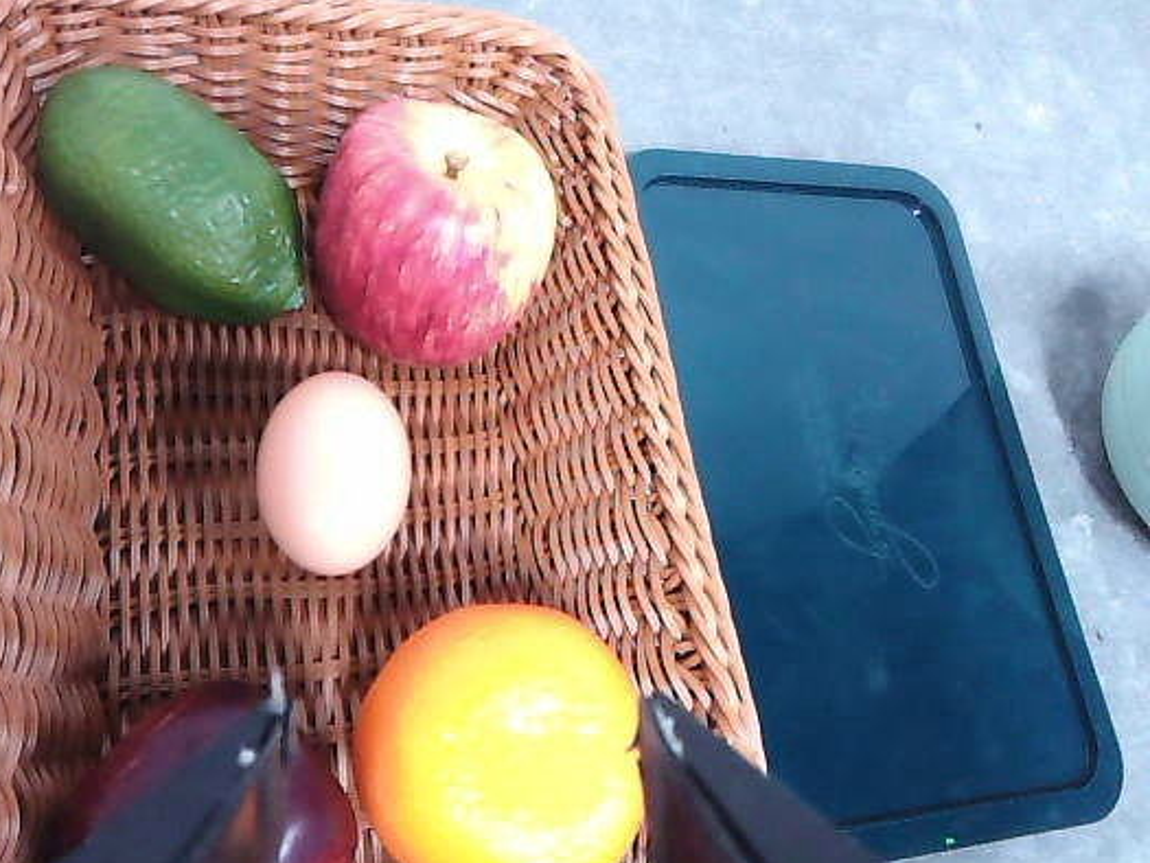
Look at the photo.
(1) The basket at column 14, row 465 from the apple at column 434, row 228, distance?
Solution: Around 123 mm
(2) Would the green avocado-like fruit at column 171, row 198 make it through a 20 mm-wide passage? (Y/N)
Solution: N
(3) Determine whether the apple is narrower than 30 mm. (Y/N)
Solution: N
(4) Hey, how wide's the egg?
Solution: Around 42 mm
(5) What depth does the camera see the dark red fruit at column 320, row 826 at?
Solution: Around 226 mm
